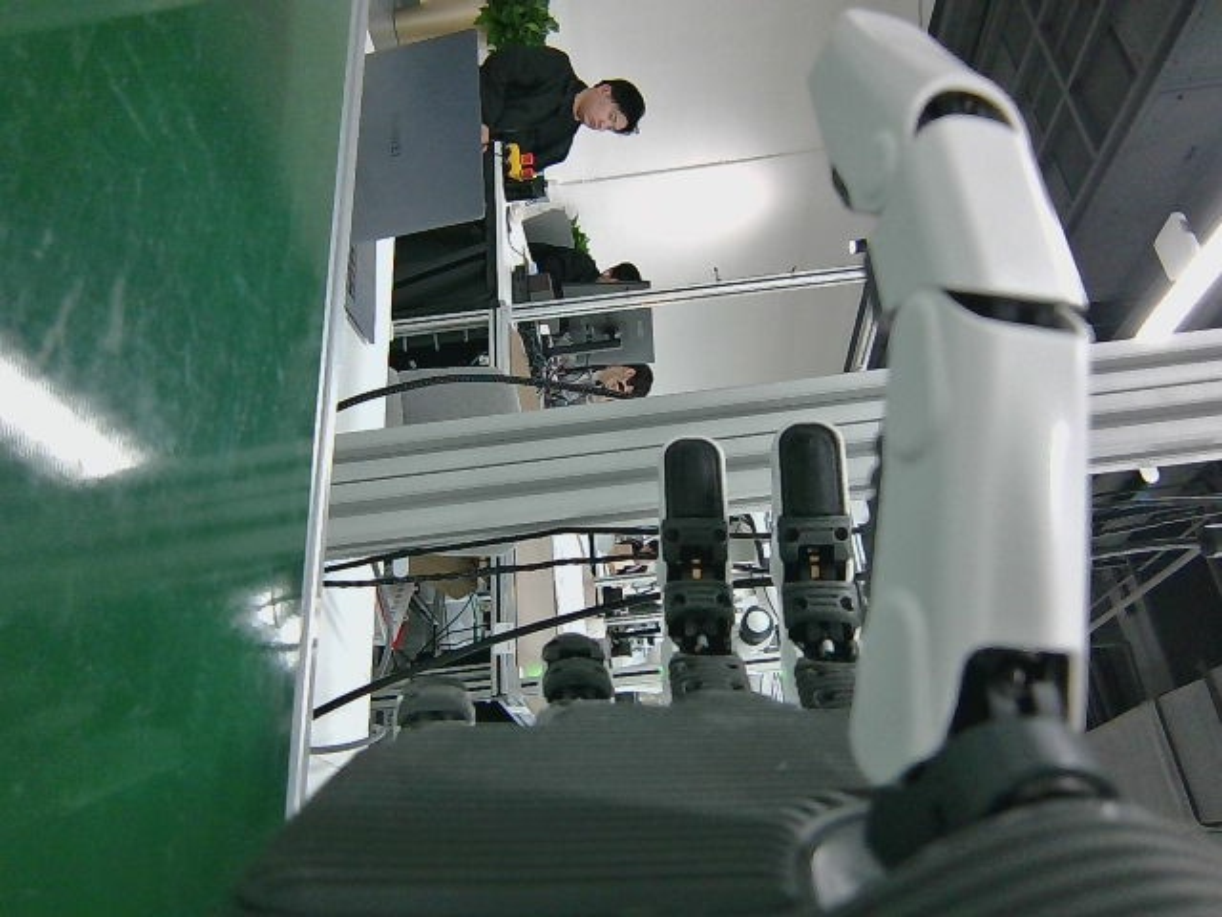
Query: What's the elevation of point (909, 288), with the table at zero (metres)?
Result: About 0.133 m.
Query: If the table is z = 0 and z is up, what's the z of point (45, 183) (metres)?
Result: About 0.000 m.
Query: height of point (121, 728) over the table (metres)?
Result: About 0.000 m.
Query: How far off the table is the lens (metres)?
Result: About 0.097 m.
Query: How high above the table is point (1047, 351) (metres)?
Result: About 0.144 m.
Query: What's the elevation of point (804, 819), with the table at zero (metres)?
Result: About 0.115 m.
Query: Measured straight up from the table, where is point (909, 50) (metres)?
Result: About 0.141 m.
